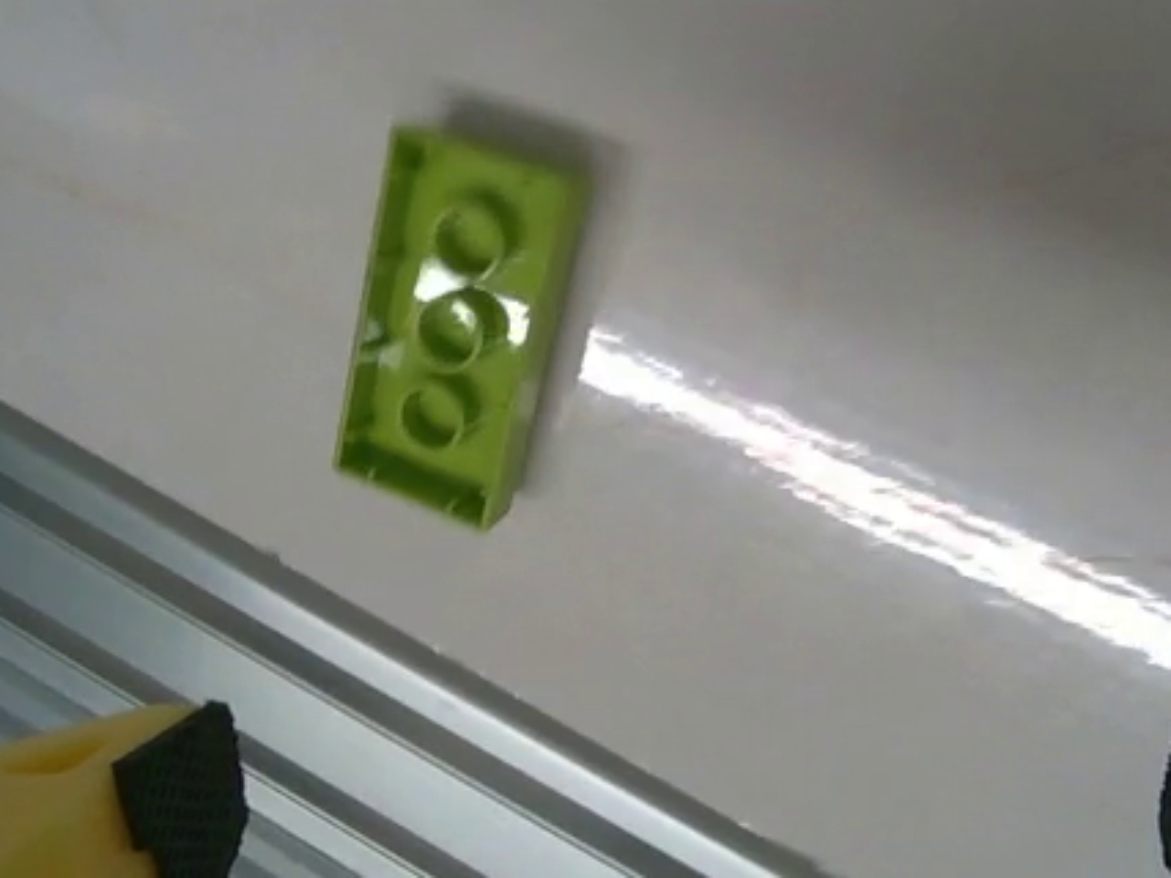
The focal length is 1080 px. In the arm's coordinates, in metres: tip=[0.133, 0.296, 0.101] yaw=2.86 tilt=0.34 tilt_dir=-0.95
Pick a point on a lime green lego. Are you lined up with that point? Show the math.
Lime green lego: at (478, 226)
Spot straight below the gripper: (847, 452)
Error right in the picture ≈ -0.059 m
Error up in the picture ≈ 0.036 m
Picture right, in the arm's axes = (cos(yaw), sin(yaw)) = (cos(2.86), sin(2.86)) = (-0.961, 0.278)
Picture up, in the arm's axes = (-sin(yaw), cos(yaw)) = (-0.278, -0.961)
Move = error right · picture right + error up · picture up = -0.059 · (-0.961, 0.278) + 0.036 · (-0.278, -0.961) = (0.047, -0.051) m
New position = tip + move = (0.133, 0.296) + (0.047, -0.051) = (0.180, 0.245) m
Distance to move = √(0.047² + (-0.051)²) = 0.069 m
Lined up (within 0.02 m)? 0.069 ≥ 0.02, so no
